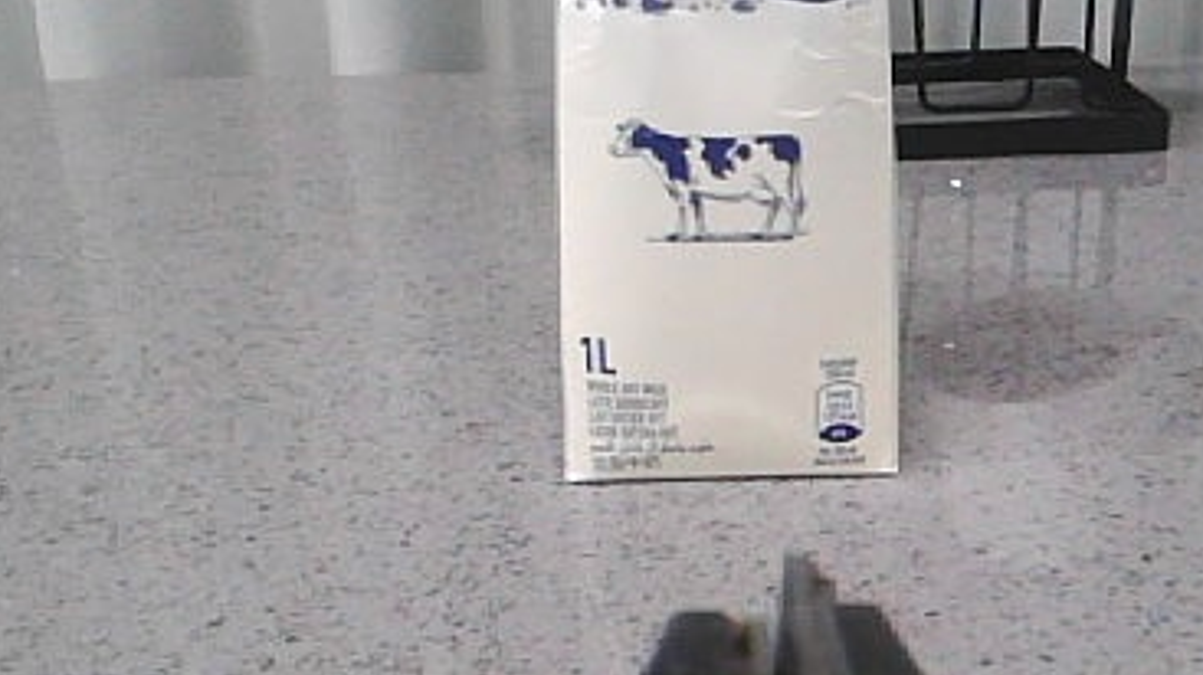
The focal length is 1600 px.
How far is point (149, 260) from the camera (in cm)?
51.0
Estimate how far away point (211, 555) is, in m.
0.332
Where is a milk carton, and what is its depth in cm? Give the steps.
Position in the image: (719, 4)
Edges: (560, 55), (888, 47)
Size in the image = sqrt((888 - 560)**2 + (55 - 47)**2) = 328 px
Actual size ~ 6.5 cm
Depth = focal length * actual size / size in the image = 1600 * 6.5 / 328 = 31.7 cm
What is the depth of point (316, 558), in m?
0.330
